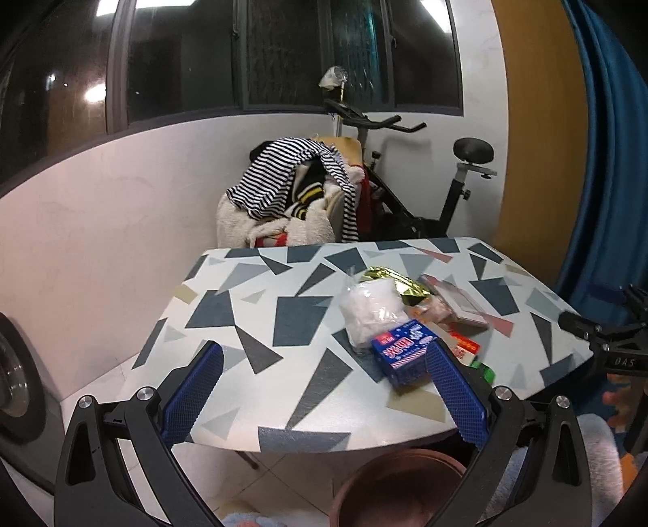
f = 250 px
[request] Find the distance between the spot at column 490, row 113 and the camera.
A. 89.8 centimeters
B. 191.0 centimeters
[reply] A
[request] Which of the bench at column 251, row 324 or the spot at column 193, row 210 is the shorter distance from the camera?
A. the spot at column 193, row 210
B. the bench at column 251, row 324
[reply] B
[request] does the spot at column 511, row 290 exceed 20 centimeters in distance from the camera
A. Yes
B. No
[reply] A
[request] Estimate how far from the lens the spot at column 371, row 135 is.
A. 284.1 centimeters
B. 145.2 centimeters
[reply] B
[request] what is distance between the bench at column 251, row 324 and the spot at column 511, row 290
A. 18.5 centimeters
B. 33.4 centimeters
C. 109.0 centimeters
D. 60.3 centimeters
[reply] D
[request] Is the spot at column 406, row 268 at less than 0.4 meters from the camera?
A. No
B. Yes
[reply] A
